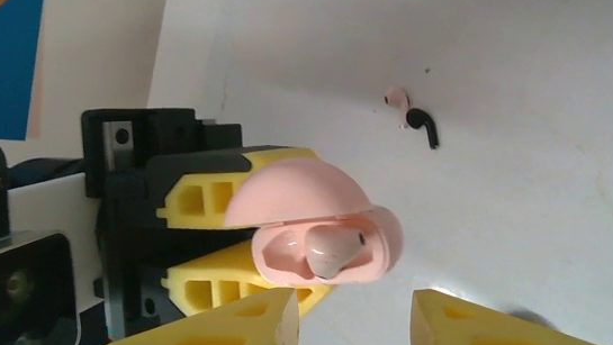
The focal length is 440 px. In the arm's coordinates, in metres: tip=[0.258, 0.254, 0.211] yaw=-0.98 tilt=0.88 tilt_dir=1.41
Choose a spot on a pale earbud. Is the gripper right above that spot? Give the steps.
Pale earbud: pixel (332, 246)
Spot straight below the gripper: (592, 236)
Error right in the image ≈ -0.021 m
Error up in the image ≈ 0.010 m, ignoring height (the point only appears below the landing spot because of the viewpoint)
Image right, in the arm's axes = (cos(yaw), sin(yaw)) = (cos(-0.98), sin(-0.98)) = (0.557, -0.830)
Image up, in the arm's axes = (-sin(yaw), cos(yaw)) = (0.830, 0.557)
Move = error right × image right + error up × image up = -0.021 × (0.557, -0.830) + 0.010 × (0.830, 0.557) = (-0.003, 0.023) m
Goal = tip + move = (0.258, 0.254) + (-0.003, 0.023) = (0.255, 0.277) m
Length of the move = √((-0.003)² + 0.023²) = 0.023 m
Lined up (within 0.02 m)? 0.023 ≥ 0.02, so no
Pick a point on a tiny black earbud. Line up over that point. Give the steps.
Tiny black earbud: pixel (416, 117)
Spot straight below the gripper: (592, 236)
Error right in the image ≈ -0.107 m
Error up in the image ≈ 0.077 m
Image right, in the arm's axes = (cos(yaw), sin(yaw)) = (cos(-0.98), sin(-0.98)) = (0.557, -0.830)
Image up, in the arm's axes = (-sin(yaw), cos(yaw)) = (0.830, 0.557)
Move = error right × image right + error up × image up = -0.107 × (0.557, -0.830) + 0.077 × (0.830, 0.557) = (0.004, 0.132) m
Goal = tip + move = (0.258, 0.254) + (0.004, 0.132) = (0.262, 0.386) m
Length of the move = √(0.004² + 0.132²) = 0.132 m
Lined up before the move (within 0.02 m)? 0.132 ≥ 0.02, so no
